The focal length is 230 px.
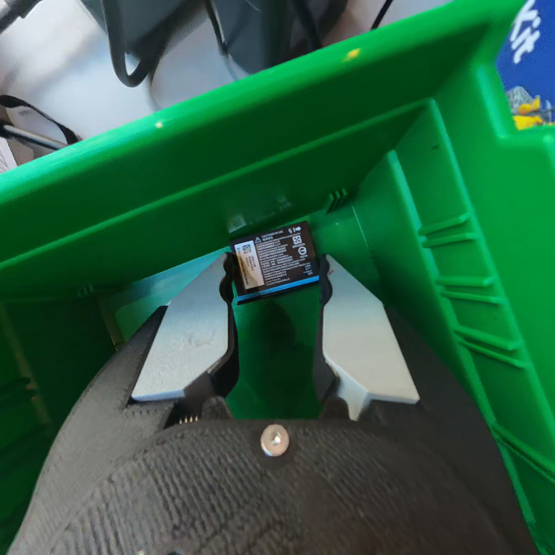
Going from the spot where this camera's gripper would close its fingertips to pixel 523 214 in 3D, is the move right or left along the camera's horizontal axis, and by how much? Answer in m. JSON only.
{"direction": "right", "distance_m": 0.068}

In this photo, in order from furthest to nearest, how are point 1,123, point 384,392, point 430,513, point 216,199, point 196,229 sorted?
point 1,123
point 196,229
point 216,199
point 384,392
point 430,513

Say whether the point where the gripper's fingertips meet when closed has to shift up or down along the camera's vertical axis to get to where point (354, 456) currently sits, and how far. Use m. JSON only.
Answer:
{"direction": "down", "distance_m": 0.051}

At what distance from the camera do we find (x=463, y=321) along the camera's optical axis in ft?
0.328

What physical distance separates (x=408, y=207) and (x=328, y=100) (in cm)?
6.3

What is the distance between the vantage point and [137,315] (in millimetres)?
158

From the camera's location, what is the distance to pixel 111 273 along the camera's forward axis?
128mm

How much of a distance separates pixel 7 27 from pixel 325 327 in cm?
26.1

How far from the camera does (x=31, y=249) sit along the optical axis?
8.0cm

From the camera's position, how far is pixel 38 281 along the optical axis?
0.340 feet

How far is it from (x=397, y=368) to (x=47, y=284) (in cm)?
15.2

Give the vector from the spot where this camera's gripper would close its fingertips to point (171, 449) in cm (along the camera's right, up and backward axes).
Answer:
(-2.2, -5.1, 10.4)

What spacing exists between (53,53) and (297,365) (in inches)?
10.64

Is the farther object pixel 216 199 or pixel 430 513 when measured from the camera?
pixel 216 199

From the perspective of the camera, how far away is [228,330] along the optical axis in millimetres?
80

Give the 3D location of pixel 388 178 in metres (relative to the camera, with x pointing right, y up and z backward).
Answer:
(0.052, 0.047, -0.109)

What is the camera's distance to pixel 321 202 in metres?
0.141

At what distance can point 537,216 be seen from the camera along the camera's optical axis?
6.1 cm

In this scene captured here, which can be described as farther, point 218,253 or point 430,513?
point 218,253

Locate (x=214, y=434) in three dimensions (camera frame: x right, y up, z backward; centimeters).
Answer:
(-1.4, -3.4, -5.1)

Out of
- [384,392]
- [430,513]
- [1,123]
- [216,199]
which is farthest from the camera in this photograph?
[1,123]

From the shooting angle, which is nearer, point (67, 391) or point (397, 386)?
point (397, 386)

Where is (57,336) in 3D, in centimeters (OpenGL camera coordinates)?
(-11.8, -3.1, -12.4)

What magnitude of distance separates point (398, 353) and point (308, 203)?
3.64 inches

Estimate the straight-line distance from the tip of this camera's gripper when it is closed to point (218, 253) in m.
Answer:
0.040

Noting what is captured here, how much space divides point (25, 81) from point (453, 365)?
1.041 feet

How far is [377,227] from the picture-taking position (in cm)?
13.5
